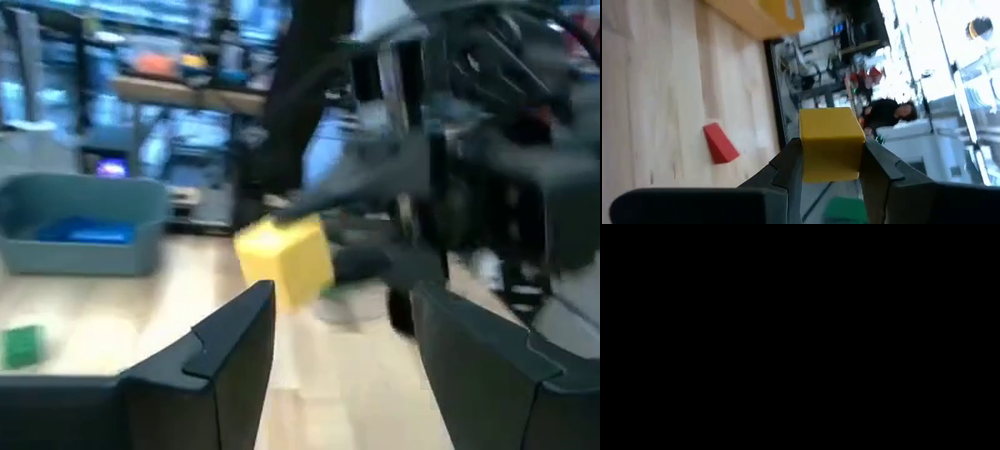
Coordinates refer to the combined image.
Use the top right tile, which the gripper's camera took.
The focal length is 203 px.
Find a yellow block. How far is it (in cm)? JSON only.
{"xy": [831, 144], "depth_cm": 9.8}
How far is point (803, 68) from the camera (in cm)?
370.2
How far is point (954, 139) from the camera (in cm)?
371.3
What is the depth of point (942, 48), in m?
3.728
